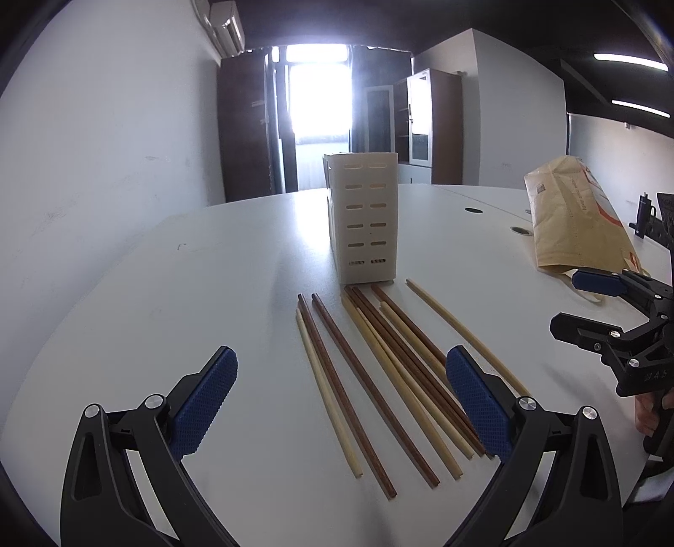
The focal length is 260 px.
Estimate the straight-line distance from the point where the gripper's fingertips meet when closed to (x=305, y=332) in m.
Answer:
0.131

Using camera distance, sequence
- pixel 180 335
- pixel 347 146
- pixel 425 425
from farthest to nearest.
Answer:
pixel 347 146
pixel 180 335
pixel 425 425

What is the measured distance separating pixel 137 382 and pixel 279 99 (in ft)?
10.253

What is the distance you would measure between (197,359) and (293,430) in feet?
0.415

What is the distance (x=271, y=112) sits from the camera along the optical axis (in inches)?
92.74

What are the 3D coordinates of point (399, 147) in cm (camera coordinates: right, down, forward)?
(64.1, -142.1, 252.0)

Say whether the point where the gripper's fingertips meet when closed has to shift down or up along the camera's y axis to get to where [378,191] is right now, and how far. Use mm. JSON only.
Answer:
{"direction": "up", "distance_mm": 127}

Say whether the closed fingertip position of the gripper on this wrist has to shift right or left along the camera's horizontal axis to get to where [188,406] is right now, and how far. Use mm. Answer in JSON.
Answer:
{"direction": "left", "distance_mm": 49}

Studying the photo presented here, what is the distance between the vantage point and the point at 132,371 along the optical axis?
192mm

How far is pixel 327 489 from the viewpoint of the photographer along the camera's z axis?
12.0cm

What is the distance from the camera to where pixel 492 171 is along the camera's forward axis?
6.246 ft

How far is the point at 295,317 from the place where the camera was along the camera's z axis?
0.281 meters

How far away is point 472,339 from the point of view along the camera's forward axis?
0.748 ft

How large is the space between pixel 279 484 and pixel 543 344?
0.275 metres

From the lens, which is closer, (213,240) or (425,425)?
(425,425)

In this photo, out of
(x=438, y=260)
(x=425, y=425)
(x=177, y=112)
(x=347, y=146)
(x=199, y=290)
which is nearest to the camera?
(x=425, y=425)

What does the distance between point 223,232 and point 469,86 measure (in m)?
2.413

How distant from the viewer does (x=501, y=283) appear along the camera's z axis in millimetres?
319

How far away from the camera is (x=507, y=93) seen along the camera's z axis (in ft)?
5.016

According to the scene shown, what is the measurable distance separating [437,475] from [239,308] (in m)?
0.270

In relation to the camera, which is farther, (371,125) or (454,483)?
(371,125)

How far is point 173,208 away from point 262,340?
1048 millimetres

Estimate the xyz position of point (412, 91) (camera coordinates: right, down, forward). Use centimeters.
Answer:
(70.6, -183.7, 198.6)

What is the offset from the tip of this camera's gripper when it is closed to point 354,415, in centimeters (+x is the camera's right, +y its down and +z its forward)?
(1.0, 6.6, 4.1)

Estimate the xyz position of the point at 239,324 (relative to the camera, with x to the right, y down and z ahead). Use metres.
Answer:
(-0.112, 0.052, 0.271)

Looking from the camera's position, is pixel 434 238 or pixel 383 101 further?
pixel 383 101

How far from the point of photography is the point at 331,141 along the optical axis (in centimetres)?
279.0
